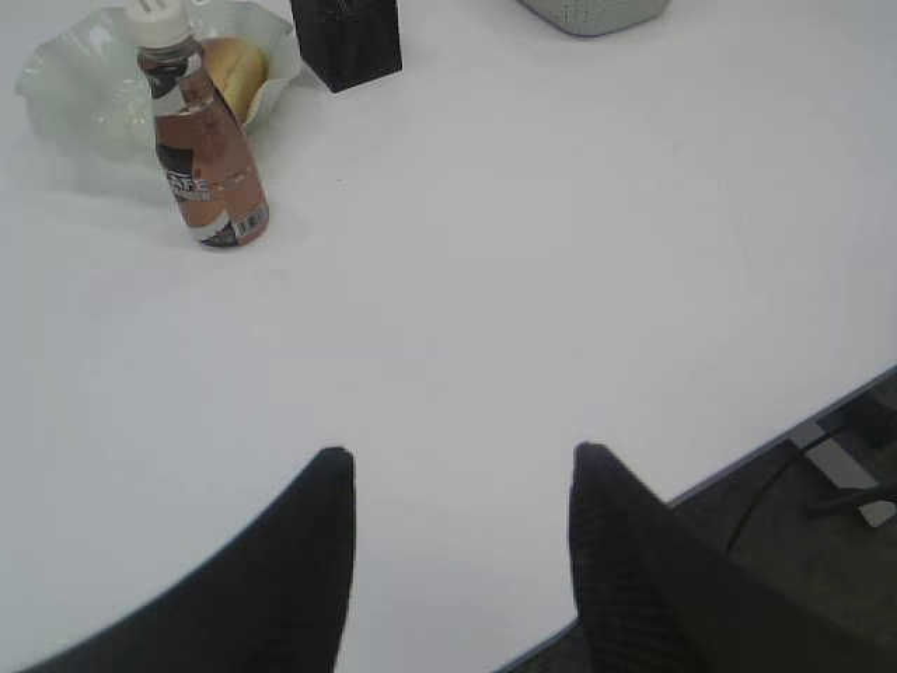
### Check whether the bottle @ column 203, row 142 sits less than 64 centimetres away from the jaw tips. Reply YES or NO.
YES

